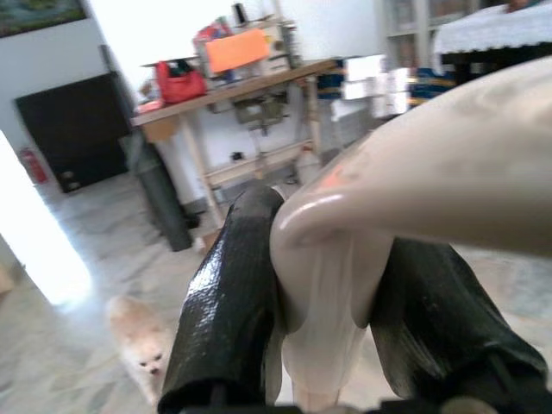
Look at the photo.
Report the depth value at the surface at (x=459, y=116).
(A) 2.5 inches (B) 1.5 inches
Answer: A
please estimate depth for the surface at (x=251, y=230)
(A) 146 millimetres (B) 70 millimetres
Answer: B
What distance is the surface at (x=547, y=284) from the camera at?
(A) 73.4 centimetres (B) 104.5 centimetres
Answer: B
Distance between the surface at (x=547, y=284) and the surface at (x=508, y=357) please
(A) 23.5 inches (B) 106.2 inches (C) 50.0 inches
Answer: C
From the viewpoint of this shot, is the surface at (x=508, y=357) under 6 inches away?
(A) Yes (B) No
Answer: A
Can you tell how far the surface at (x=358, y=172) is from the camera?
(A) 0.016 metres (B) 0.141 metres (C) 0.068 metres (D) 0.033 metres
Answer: C
